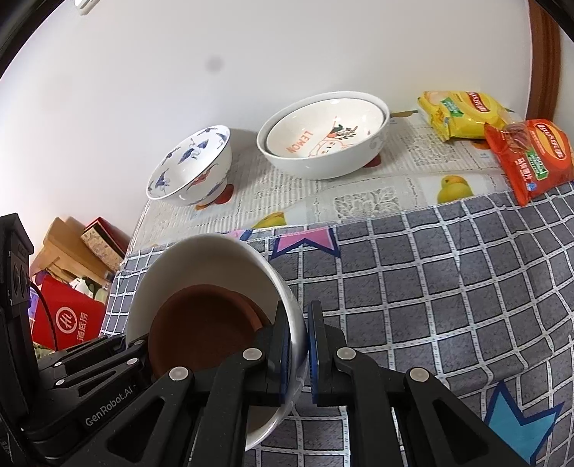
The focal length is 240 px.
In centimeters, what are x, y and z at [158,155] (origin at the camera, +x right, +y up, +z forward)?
(-29.6, 18.1, 46.7)

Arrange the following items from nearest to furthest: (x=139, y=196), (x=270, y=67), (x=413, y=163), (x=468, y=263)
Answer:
(x=468, y=263) → (x=413, y=163) → (x=270, y=67) → (x=139, y=196)

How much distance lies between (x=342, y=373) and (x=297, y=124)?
388 mm

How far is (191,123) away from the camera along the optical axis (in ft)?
1.360

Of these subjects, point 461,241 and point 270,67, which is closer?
point 461,241

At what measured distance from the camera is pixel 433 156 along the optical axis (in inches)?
11.13

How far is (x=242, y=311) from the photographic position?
0.112 meters

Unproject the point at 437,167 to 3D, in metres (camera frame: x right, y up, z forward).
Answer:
(0.206, 0.094, 0.270)

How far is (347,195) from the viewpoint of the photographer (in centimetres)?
28.7

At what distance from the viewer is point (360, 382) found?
0.059m

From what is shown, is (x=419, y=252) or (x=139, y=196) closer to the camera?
(x=419, y=252)

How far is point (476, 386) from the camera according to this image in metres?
0.121

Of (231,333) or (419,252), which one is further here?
(419,252)

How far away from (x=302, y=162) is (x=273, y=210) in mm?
86

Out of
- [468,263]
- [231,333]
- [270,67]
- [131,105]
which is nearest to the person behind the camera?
[231,333]

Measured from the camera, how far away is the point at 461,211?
219mm

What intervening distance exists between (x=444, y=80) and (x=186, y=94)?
488 millimetres

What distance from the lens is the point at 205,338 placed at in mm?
116

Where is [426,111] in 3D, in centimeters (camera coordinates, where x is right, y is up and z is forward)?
(22.6, 20.5, 30.4)

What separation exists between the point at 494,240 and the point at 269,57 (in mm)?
419

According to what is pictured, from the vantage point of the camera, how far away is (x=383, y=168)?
30.5 cm
